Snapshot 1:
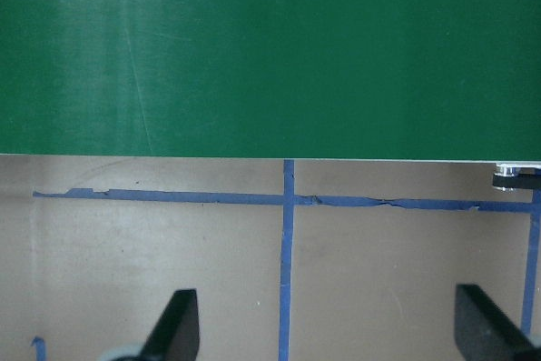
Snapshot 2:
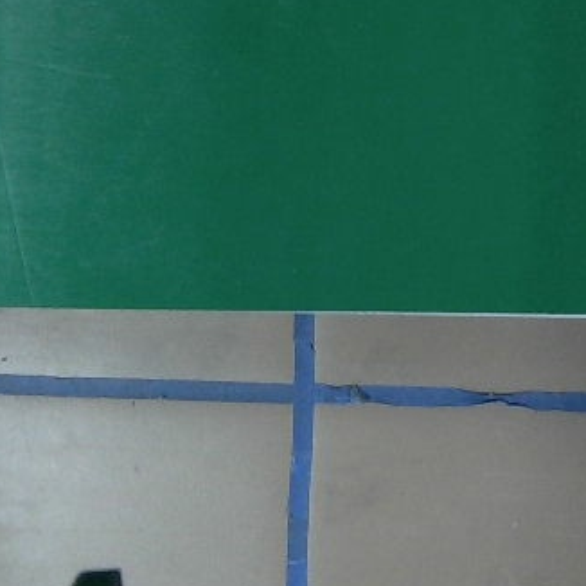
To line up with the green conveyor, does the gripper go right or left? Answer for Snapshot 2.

Right

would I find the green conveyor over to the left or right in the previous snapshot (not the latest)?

Right

